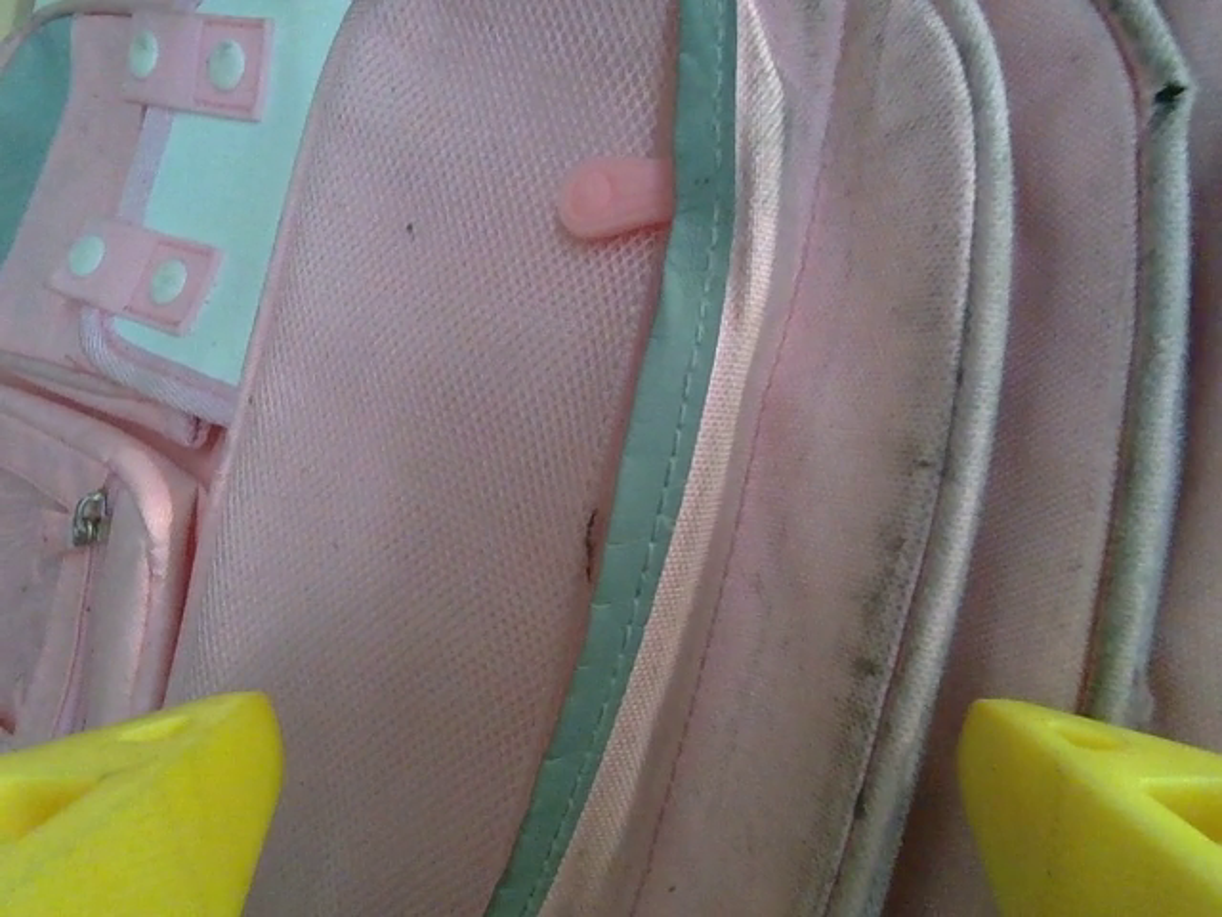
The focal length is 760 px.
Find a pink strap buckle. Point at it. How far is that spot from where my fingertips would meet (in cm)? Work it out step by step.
Where the fingertips would meet: pixel (618, 737), depth ≈ 9.4 cm
Pink strap buckle: pixel (149, 277), depth ≈ 20.5 cm
Ahead = object depth − fingertip depth = 20.5 − 9.4 = 11.1 cm
Right of the fingertips ≈ -12.6 cm
Down from the fingertips ≈ -8.5 cm
Distance = √(ahead² + right² + down²) = √(11.1² + (-12.6)² + (-8.5)²) = 18.8 cm
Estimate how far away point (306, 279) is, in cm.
15.6
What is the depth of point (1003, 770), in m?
0.086
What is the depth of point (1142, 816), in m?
0.065
